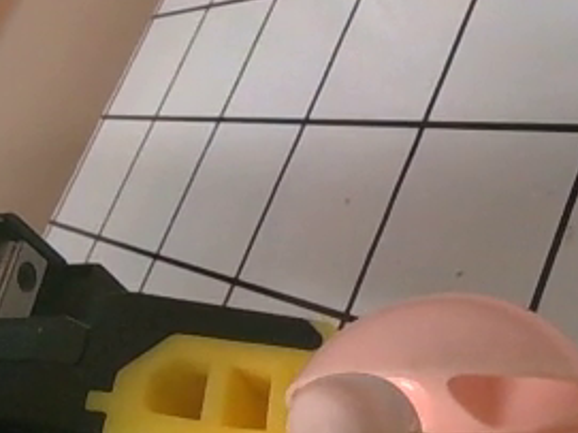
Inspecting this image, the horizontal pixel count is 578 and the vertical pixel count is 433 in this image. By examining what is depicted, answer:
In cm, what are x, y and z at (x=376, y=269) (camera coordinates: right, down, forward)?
(4.1, 2.4, 38.8)

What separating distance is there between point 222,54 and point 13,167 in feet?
0.882

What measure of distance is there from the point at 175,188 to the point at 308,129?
130 mm

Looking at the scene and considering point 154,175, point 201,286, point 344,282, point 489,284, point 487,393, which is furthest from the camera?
point 154,175

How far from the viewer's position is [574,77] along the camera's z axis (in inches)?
13.52

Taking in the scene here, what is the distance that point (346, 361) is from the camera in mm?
120

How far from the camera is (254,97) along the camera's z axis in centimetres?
54.6

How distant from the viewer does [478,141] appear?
371 mm

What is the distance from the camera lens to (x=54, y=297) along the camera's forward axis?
178 millimetres

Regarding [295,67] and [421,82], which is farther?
[295,67]

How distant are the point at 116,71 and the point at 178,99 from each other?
0.540 ft

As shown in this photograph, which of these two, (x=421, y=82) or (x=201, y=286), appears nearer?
(x=421, y=82)

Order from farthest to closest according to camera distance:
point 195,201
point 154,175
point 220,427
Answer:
1. point 154,175
2. point 195,201
3. point 220,427

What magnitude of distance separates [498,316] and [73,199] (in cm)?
62.7

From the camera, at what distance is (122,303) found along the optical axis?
0.149m

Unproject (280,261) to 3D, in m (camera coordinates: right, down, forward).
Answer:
(-0.004, 0.023, 0.449)

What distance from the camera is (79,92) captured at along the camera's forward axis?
2.627 ft

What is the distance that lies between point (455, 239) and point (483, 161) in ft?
0.124

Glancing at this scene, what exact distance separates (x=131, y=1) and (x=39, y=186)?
0.653 feet

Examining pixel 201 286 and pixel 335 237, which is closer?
pixel 335 237

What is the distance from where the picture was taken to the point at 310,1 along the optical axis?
1.792 ft

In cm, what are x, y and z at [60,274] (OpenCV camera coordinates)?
(-4.8, 1.2, 18.1)

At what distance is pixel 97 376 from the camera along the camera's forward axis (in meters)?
0.142
